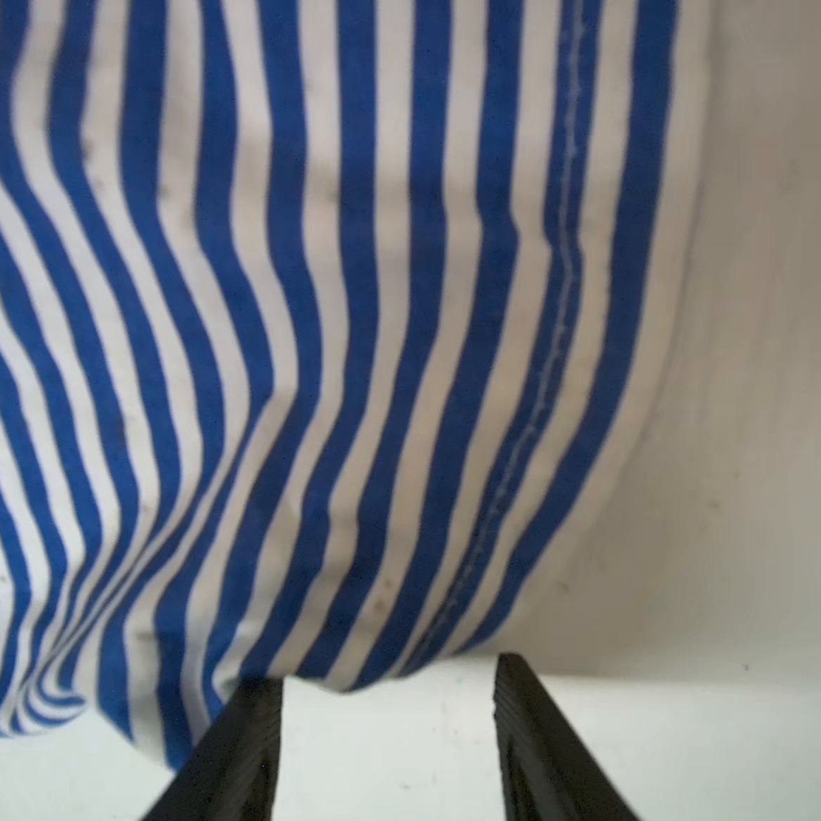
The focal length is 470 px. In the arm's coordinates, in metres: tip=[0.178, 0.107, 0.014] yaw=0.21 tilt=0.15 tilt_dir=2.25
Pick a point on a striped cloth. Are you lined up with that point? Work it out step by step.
Striped cloth: pixel (100, 436)
Going straight down, the gripper lands at: (381, 671)
Offset right in the picture ≈ -0.046 m
Offset up in the picture ≈ 0.050 m
Picture right, in the arm's axes = (cos(yaw), sin(yaw)) = (cos(0.21), sin(0.21)) = (0.978, 0.208)
Picture up, in the arm's axes = (-sin(yaw), cos(yaw)) = (-0.208, 0.978)
Move = offset right × picture right + offset up × picture up = -0.046 × (0.978, 0.208) + 0.050 × (-0.208, 0.978) = (-0.055, 0.039) m
New position = tip + move = (0.178, 0.107) + (-0.055, 0.039) = (0.123, 0.146) m
Distance to move = √((-0.055)² + 0.039²) = 0.067 m
Lined up (within 0.02 m)? 0.067 ≥ 0.02, so no
